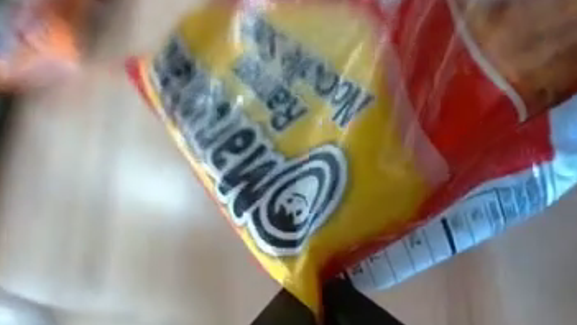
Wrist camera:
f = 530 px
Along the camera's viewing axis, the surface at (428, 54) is 11.2 cm out.
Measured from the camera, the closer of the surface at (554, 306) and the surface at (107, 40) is the surface at (554, 306).
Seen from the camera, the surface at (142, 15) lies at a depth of 33.9 cm.
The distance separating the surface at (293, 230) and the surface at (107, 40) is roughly 30.8 cm.
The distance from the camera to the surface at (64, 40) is 38.6 cm.
